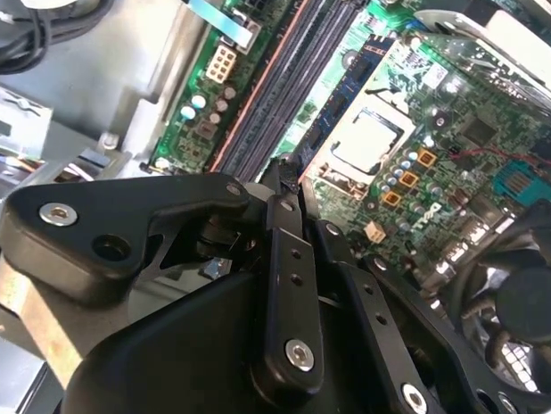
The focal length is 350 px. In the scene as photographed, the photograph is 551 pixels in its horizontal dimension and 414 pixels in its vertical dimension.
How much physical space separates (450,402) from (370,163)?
7.15 inches

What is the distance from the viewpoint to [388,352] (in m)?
0.072

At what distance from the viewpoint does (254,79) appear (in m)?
0.208

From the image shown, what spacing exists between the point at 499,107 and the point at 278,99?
14.9cm

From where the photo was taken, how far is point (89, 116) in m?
0.235

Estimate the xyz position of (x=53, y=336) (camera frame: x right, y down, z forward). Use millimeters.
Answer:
(-40, 23, 63)

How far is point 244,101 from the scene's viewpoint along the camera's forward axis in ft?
0.682

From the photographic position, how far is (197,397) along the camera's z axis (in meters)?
0.055

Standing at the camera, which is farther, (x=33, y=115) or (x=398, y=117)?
(x=398, y=117)

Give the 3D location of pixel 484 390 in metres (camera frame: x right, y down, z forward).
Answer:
(0.047, 0.041, 0.079)

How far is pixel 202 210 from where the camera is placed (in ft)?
0.323

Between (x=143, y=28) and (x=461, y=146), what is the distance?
0.224 metres

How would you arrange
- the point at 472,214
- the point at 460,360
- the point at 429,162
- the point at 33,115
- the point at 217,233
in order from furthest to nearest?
1. the point at 472,214
2. the point at 429,162
3. the point at 33,115
4. the point at 217,233
5. the point at 460,360

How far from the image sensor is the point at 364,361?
73 mm

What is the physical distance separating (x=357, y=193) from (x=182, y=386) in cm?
21.7

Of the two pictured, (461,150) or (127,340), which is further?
(461,150)

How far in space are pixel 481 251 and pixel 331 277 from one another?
179 mm

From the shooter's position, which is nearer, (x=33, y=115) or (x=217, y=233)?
(x=217, y=233)

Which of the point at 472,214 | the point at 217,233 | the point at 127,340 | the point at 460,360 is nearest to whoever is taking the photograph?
the point at 127,340

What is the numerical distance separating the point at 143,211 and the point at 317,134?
96mm

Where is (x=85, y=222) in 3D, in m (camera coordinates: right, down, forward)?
(-0.038, 0.003, 0.071)

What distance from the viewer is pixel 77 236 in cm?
6.7

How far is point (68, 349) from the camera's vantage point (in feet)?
0.198
